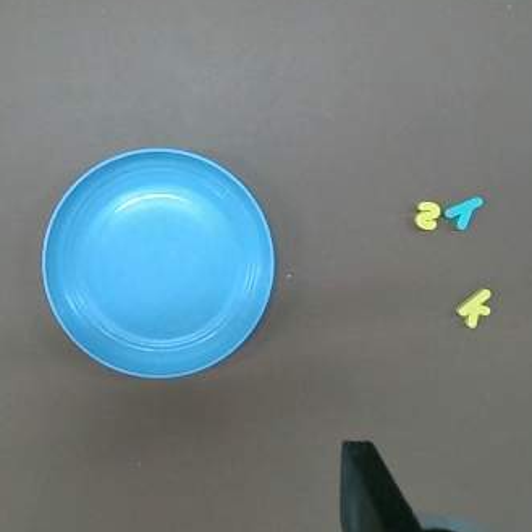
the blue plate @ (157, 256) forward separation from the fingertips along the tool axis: 38.9 cm
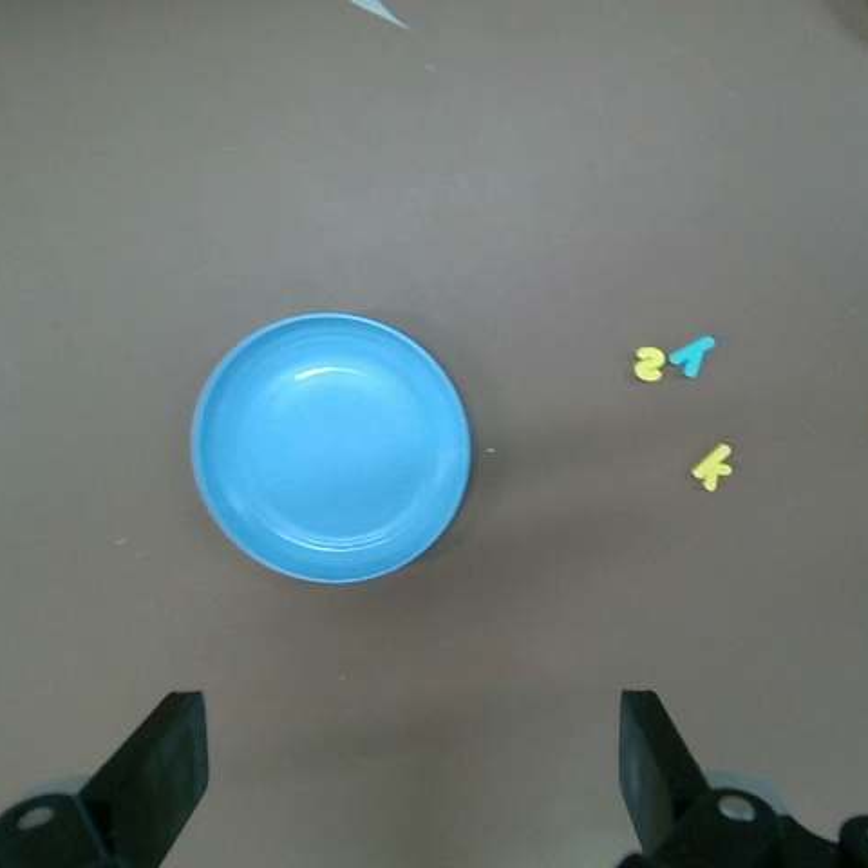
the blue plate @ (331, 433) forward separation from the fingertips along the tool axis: 35.9 cm
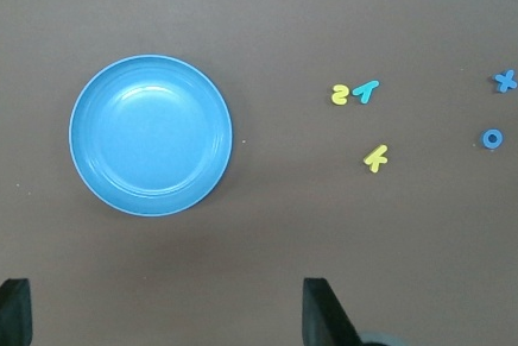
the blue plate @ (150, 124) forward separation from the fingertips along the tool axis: 41.3 cm
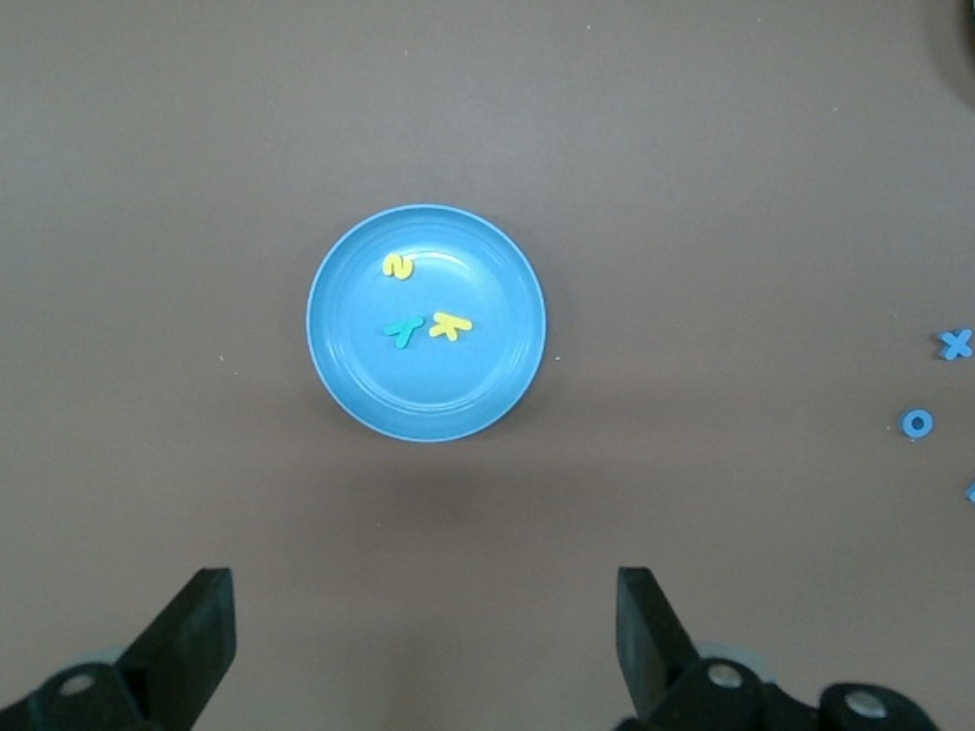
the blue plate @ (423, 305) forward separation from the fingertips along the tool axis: 39.2 cm
